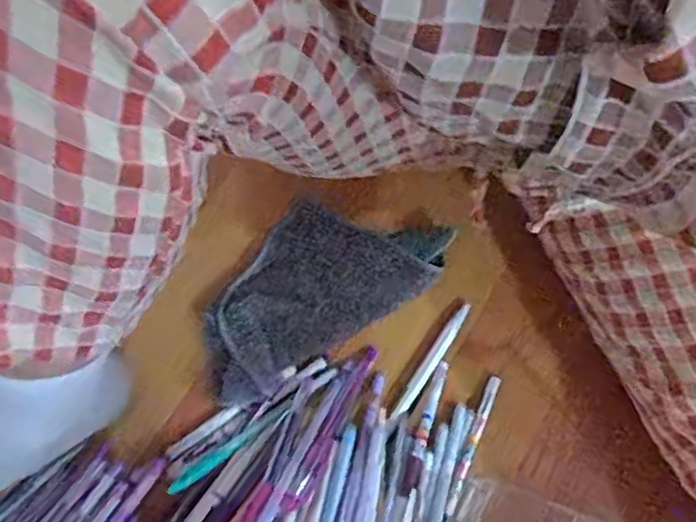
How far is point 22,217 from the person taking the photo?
0.21m

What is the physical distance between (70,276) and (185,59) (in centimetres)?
10.6

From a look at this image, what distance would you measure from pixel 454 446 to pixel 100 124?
37.4 cm

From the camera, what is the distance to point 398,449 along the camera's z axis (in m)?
0.47

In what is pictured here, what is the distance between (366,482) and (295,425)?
0.07 metres

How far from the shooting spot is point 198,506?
17.34 inches

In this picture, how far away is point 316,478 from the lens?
1.422ft

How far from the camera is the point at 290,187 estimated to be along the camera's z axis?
54.1 cm

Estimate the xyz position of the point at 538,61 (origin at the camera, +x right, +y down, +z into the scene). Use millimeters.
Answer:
(62, -66, 212)

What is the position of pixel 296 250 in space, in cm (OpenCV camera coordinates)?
(-4.2, -0.9, 52.6)

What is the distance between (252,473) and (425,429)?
130 millimetres

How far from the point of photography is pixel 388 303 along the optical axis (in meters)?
0.52

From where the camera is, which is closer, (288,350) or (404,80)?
(404,80)

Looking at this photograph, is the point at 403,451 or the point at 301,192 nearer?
the point at 403,451

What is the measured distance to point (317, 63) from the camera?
0.789 feet

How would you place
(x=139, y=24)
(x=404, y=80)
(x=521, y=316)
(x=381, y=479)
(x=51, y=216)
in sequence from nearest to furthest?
(x=139, y=24)
(x=51, y=216)
(x=404, y=80)
(x=381, y=479)
(x=521, y=316)

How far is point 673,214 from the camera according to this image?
237mm

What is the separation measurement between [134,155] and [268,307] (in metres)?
0.31

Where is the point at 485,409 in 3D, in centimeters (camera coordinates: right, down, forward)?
(10.5, 11.4, 49.4)

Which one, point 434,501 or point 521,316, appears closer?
point 434,501

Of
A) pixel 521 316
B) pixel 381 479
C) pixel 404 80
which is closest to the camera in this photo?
pixel 404 80

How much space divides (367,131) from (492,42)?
0.13 m

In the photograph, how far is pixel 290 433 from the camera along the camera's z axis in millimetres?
462
